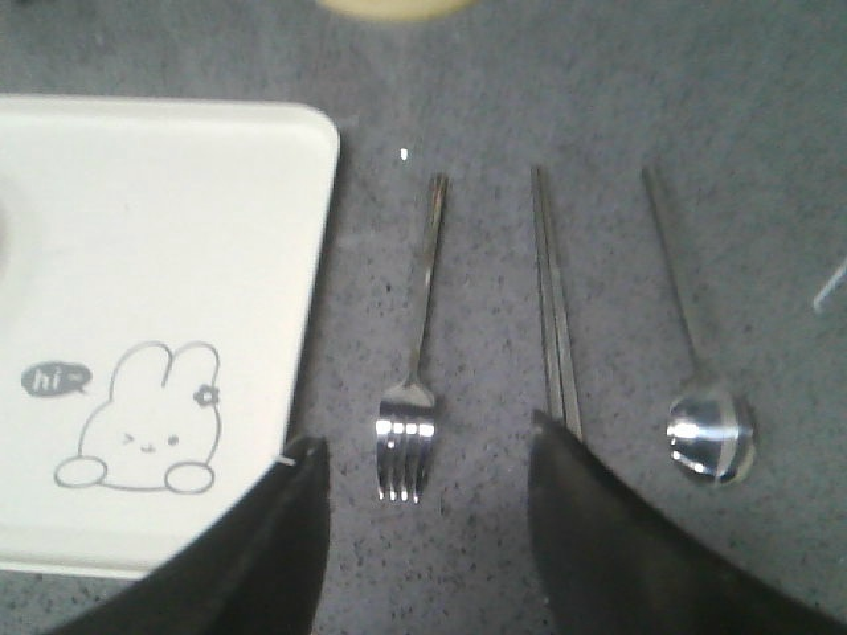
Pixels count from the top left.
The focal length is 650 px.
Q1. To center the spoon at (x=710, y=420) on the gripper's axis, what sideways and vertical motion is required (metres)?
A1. right by 0.123, then down by 0.078

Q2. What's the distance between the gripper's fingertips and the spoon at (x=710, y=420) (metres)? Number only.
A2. 0.211

